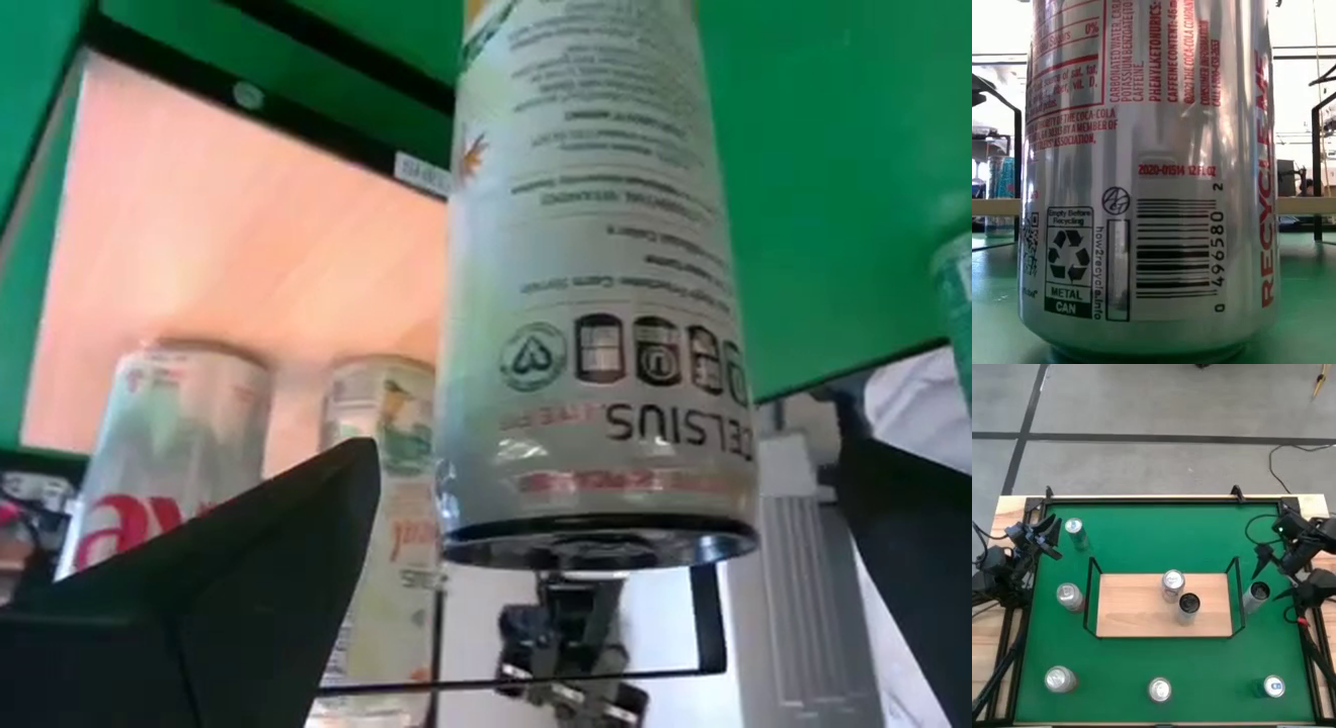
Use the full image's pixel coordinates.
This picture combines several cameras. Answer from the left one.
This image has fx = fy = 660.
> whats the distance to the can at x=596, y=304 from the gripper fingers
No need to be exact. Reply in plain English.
Something like 3 cm.
